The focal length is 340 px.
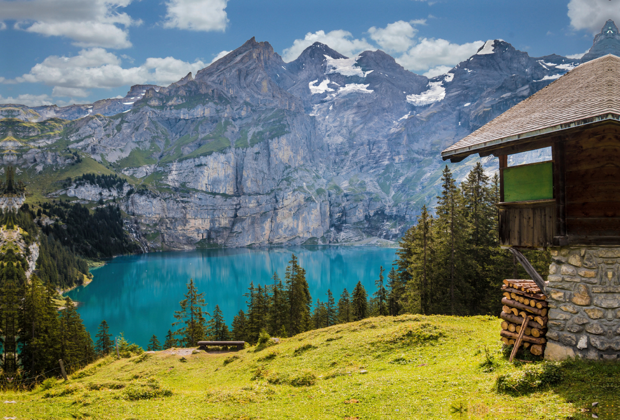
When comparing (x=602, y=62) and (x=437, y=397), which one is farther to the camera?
(x=602, y=62)

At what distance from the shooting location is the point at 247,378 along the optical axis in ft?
56.9

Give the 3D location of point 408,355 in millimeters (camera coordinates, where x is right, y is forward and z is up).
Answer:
(4255, 14516, -6265)

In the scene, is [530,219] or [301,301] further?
[301,301]

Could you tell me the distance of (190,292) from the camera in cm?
4591

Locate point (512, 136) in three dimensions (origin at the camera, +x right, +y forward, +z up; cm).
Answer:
(629, 1048, 228)

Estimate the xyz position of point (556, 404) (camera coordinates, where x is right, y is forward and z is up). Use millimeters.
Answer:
(5937, 8141, -4685)

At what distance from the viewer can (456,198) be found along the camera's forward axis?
107 feet

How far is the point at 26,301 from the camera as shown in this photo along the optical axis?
4362cm

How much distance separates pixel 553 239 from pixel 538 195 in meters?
1.56

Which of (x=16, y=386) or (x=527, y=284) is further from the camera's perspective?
(x=16, y=386)

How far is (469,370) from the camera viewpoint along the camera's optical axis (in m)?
11.4

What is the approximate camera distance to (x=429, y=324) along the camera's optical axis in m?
17.3

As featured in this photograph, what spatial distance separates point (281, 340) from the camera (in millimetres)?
26234

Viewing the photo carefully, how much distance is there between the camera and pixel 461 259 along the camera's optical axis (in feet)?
105

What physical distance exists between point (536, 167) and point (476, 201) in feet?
84.7

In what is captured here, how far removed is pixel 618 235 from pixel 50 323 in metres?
56.5

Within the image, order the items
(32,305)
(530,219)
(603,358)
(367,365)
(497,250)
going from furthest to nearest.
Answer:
(32,305) → (497,250) → (367,365) → (530,219) → (603,358)

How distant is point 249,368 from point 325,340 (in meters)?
4.66

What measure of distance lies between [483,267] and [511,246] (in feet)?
75.2

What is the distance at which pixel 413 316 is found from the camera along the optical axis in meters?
21.4

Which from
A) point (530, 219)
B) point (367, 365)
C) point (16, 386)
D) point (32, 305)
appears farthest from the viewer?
point (32, 305)

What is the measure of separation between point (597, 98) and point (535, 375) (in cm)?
814
